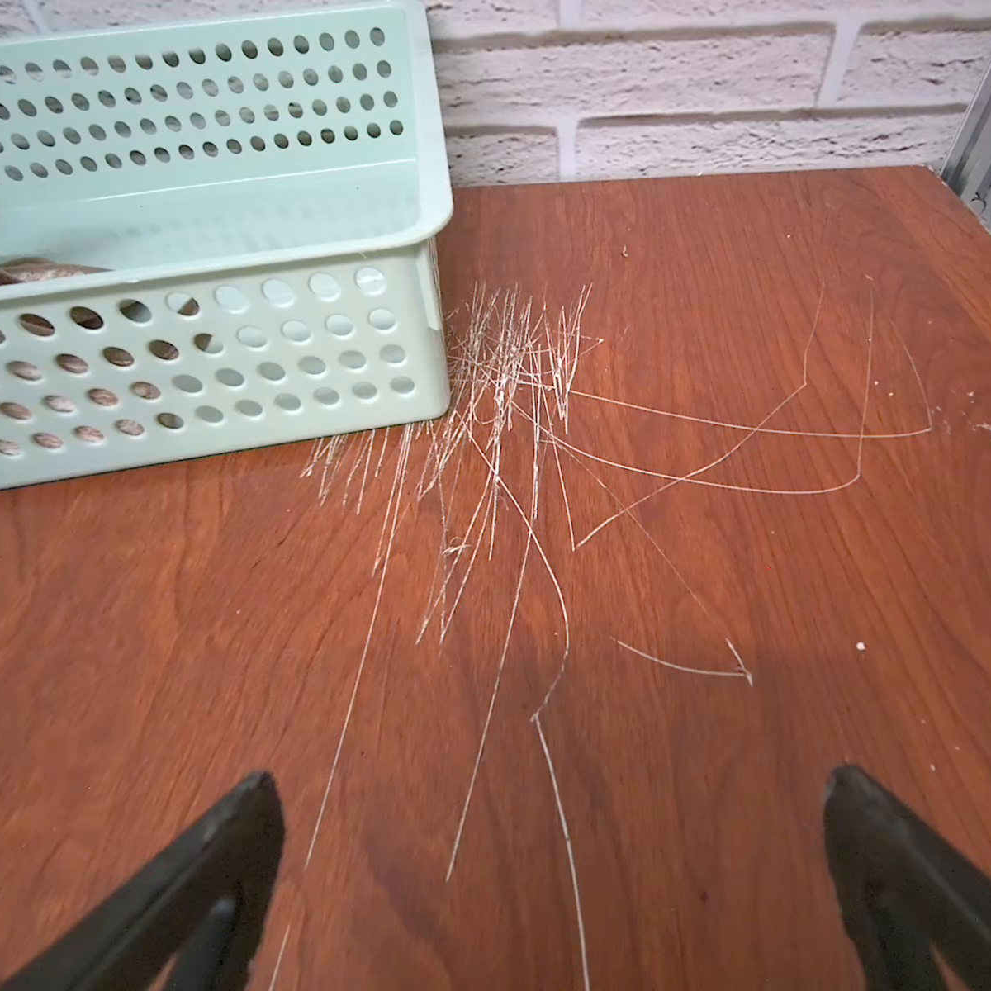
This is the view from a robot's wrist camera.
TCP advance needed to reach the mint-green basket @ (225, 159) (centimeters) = 34.2
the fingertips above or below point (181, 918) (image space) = above
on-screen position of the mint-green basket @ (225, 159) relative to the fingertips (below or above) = above
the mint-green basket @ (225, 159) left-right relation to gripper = left
